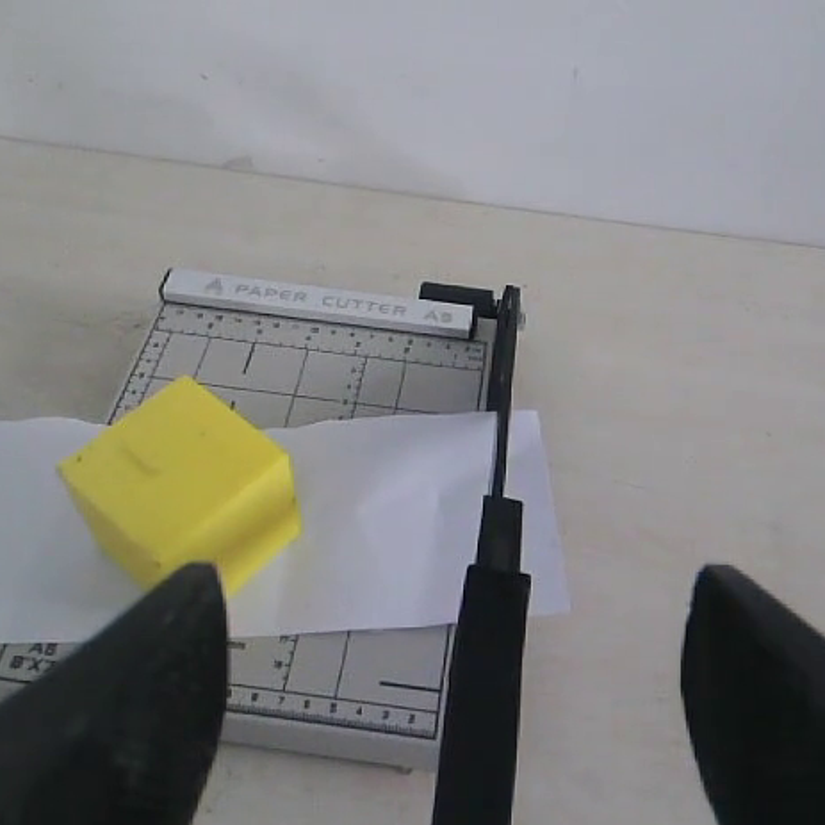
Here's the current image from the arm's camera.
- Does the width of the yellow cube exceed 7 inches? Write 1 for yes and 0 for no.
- 0
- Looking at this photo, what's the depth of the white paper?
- about 14.4 inches
